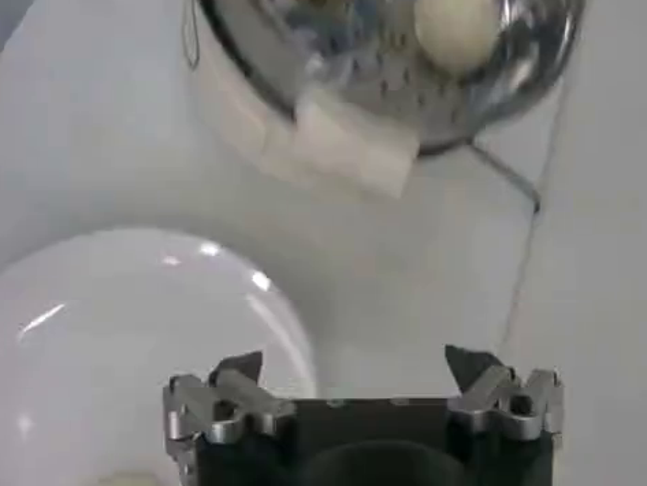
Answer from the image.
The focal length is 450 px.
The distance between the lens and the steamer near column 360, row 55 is 34.5 cm.
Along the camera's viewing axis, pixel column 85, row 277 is 37.7 cm out.
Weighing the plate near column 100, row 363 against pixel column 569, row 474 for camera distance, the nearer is the plate near column 100, row 363.
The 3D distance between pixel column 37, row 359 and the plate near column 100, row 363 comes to 4.7 cm.
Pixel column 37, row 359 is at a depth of 36.6 cm.
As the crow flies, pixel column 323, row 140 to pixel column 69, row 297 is 25.8 cm.
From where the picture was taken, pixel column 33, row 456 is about 35.9 cm away.
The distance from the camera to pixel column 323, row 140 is 27.4 cm.
